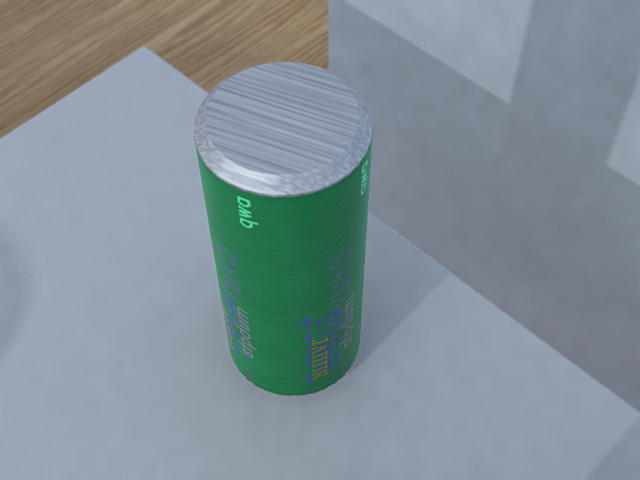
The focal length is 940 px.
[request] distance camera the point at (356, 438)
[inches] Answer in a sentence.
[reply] The depth at the point at (356, 438) is 14.2 inches.
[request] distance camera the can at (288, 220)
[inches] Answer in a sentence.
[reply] The depth at the can at (288, 220) is 10.7 inches.
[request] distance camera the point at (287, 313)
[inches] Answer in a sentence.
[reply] The depth at the point at (287, 313) is 12.4 inches.
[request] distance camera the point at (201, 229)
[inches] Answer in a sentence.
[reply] The depth at the point at (201, 229) is 16.4 inches.
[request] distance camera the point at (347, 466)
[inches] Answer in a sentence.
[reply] The depth at the point at (347, 466) is 13.9 inches.
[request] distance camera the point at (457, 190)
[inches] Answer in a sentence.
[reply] The depth at the point at (457, 190) is 25.1 inches.
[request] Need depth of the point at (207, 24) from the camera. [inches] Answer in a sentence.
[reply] The z-distance from the camera to the point at (207, 24) is 69.6 inches.
